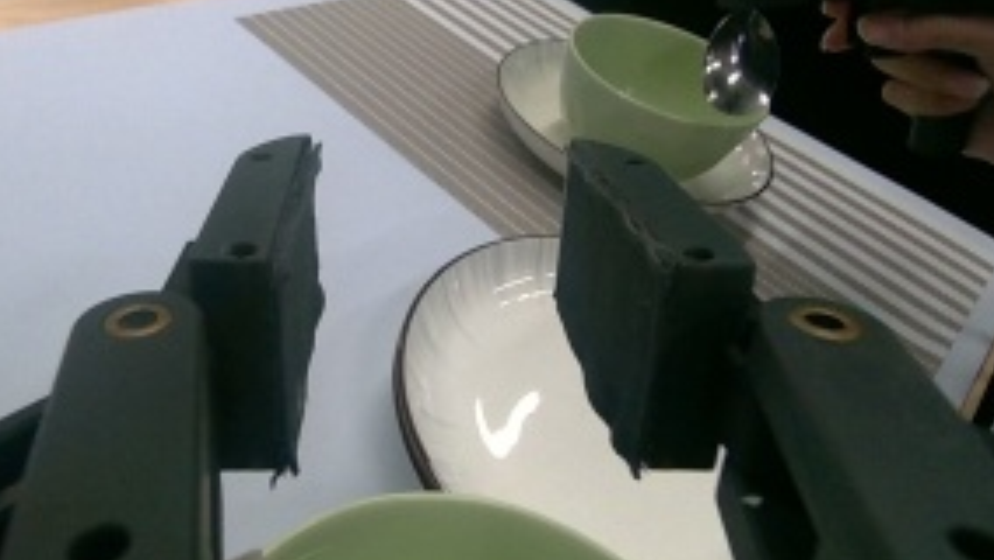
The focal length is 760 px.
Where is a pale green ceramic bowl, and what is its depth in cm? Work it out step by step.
Location: (635, 106)
Opposite edges: (565, 58), (751, 132)
Size in the image = √((751 − 565)² + (132 − 58)²) = 200 px
True size ≈ 10.7 cm
Depth = focal length × true size ÷ size in the image = 760 × 10.7 ÷ 200 = 40.7 cm
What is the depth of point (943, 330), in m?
0.428
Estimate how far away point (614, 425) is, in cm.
9.1
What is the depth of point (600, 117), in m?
0.420
